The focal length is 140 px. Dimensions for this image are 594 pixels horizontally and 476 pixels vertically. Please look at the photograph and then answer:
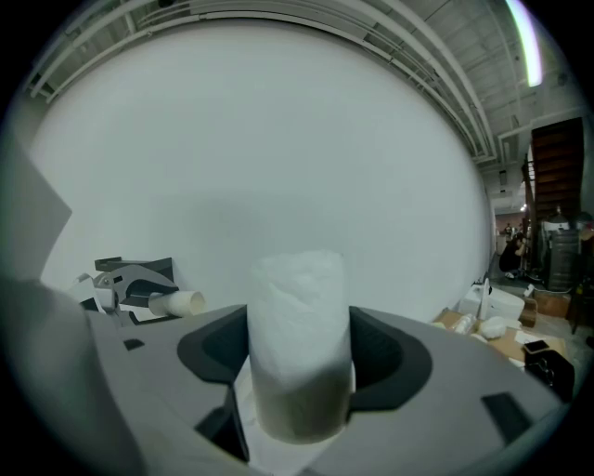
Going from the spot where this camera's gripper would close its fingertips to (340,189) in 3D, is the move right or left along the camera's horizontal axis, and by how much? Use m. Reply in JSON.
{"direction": "right", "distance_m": 0.118}

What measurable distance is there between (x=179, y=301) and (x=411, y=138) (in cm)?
95.1

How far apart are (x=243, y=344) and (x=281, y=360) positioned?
0.03m

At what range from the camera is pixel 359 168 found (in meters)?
0.38

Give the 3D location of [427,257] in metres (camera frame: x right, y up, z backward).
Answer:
(0.569, -0.087, -0.489)

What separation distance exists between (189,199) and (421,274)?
0.83m

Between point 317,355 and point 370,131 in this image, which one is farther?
point 370,131

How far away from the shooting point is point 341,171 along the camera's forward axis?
0.36 m

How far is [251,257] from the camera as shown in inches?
11.50

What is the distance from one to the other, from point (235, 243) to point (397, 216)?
1.647ft

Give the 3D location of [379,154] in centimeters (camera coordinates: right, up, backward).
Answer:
(27.5, 28.2, -40.0)

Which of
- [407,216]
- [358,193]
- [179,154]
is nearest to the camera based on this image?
[179,154]

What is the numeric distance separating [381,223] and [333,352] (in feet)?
1.40

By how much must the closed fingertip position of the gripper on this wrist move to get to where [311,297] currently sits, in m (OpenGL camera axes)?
(0.014, 0.020, 0.035)

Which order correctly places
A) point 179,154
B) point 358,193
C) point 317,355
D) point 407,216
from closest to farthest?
point 317,355
point 179,154
point 358,193
point 407,216

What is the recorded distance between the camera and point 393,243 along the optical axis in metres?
0.41

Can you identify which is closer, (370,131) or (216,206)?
(216,206)

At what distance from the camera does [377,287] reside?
1.297 ft

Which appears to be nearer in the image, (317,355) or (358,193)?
(317,355)

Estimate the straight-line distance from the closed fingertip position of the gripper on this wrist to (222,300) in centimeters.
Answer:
24.9

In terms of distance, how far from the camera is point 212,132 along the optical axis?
260 mm

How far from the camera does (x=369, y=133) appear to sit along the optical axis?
39.1cm

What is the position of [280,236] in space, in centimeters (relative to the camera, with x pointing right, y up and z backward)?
(-4.0, 0.2, -30.8)

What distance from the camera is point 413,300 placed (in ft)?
1.52

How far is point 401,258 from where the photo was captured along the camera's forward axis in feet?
1.41

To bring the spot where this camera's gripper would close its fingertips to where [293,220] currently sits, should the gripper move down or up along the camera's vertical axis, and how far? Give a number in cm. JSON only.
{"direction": "up", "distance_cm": 9.1}

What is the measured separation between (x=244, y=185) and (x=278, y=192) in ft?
0.26
